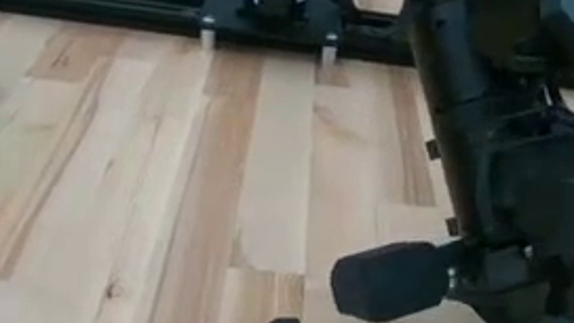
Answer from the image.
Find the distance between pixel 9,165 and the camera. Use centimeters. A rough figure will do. 45 centimeters
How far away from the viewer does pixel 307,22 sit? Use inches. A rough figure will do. 25 inches
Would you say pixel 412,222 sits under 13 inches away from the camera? nope
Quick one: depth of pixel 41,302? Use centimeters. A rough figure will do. 36 centimeters
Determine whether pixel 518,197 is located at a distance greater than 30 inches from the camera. nope
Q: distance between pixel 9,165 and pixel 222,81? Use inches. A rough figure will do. 7 inches
